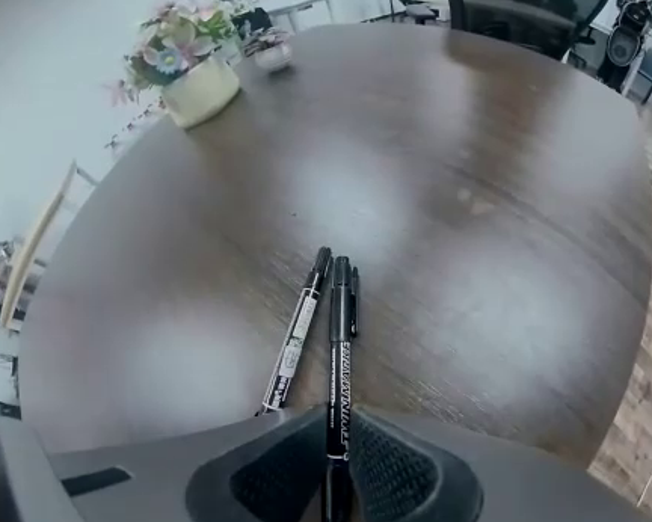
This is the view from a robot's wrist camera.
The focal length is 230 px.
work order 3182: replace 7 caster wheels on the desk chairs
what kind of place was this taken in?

it looks like an indoor room, maybe an office, with a round table and some chairs.

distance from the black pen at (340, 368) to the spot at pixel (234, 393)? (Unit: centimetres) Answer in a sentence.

The estimated distance from the spot at pixel (234, 393) to the black pen at (340, 368) is 7.0 cm.

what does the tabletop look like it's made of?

it looks like dark brown wood.

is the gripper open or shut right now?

closed on a pen

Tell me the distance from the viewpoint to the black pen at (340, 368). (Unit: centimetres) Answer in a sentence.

The z-distance from the camera to the black pen at (340, 368) is 10.8 cm.

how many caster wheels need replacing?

7 caster wheels

